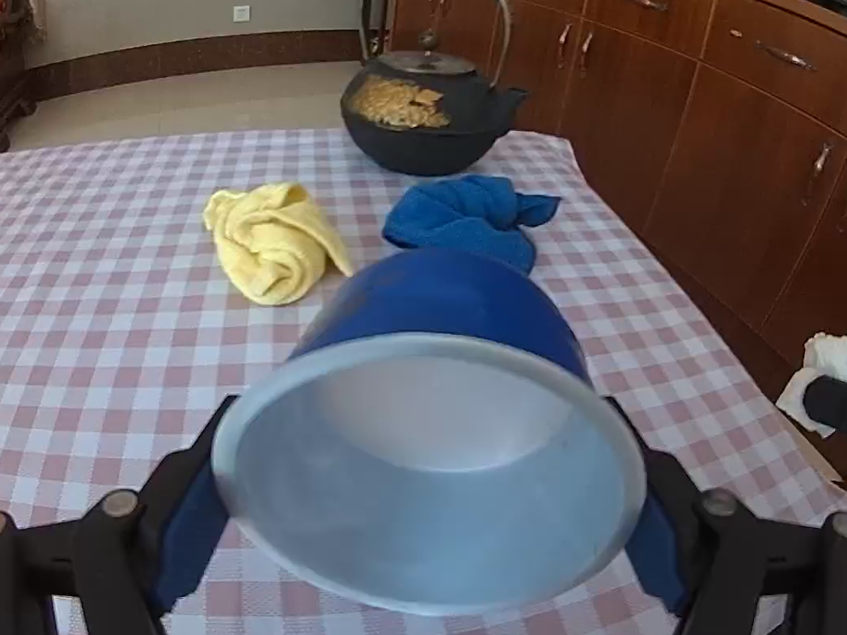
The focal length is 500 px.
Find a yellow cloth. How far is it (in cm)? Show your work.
Position in the image: (275, 240)
Edge pixels: (220, 263), (323, 214)
Apparent span = sqrt((323 - 220)^2 + (263 - 214)^2) = 114 px
Real span: about 6.8 cm
Distance from the camera = focal length * real span / apparent span = 500 * 6.8 / 114 = 29.8 cm
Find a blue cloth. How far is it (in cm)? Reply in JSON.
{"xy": [477, 214], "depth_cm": 32.8}
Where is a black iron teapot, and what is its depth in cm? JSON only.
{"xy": [423, 112], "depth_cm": 37.6}
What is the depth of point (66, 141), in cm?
156.9
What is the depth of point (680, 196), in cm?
99.1
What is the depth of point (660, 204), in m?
1.052
